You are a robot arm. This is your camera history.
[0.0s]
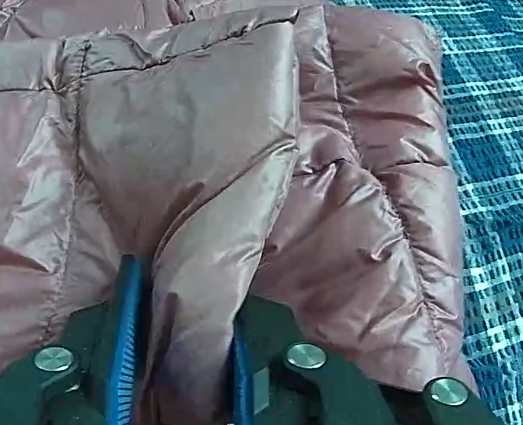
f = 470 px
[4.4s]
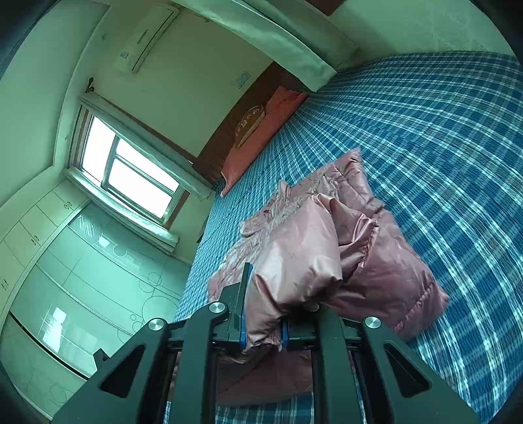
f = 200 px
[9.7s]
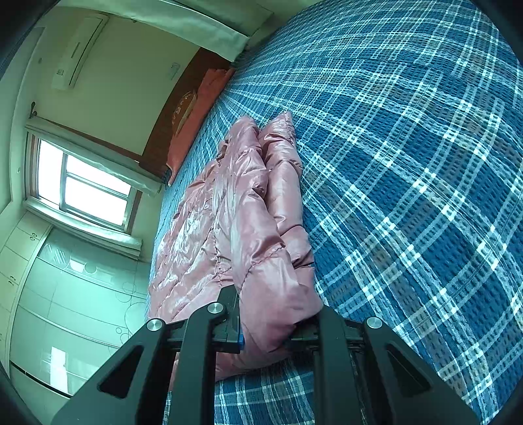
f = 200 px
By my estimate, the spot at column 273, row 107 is 0.37 meters from the camera.
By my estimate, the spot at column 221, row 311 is 0.08 meters from the camera.
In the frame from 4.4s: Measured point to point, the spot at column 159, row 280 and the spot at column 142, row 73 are 2.51 meters apart.
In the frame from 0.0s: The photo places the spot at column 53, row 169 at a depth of 0.13 meters.
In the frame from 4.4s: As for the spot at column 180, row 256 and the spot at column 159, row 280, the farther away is the spot at column 180, row 256.
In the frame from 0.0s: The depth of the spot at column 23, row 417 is 0.06 meters.
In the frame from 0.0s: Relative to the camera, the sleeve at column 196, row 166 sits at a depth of 0.12 meters.
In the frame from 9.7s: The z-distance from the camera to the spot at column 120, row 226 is 2.22 meters.
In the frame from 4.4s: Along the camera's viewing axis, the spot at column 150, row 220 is 2.38 meters out.
